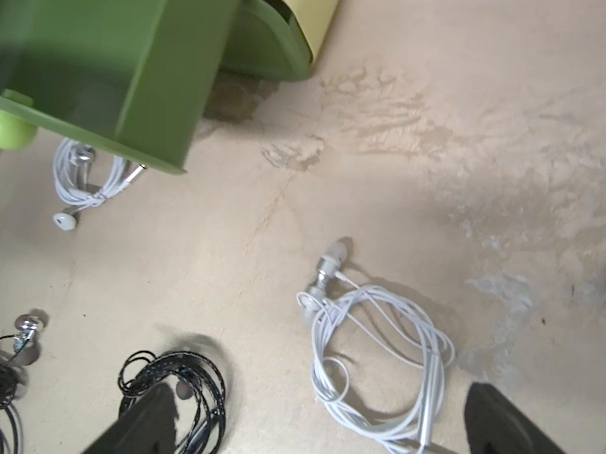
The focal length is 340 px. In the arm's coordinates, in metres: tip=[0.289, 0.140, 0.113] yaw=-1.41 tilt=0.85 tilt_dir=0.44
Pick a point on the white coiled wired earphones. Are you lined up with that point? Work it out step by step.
White coiled wired earphones: at (373, 363)
Where the gripper would land if lowered vertically: (378, 376)
Error right in the picture ≈ -0.002 m
Error up in the picture ≈ 0.006 m
Picture right, in the arm's axes = (cos(yaw), sin(yaw)) = (cos(-1.41), sin(-1.41)) = (0.160, -0.987)
Picture up, in the arm's axes = (-sin(yaw), cos(yaw)) = (0.987, 0.160)
Move = error right * picture right + error up * picture up = -0.002 * (0.160, -0.987) + 0.006 * (0.987, 0.160) = (0.006, 0.003) m
Goal = tip + move = (0.289, 0.140) + (0.006, 0.003) = (0.295, 0.143) m
Distance to move = sqrt(0.006^2 + 0.003^2) = 0.007 m
Lined up (within 0.02 m)? 0.007 < 0.02, so yes
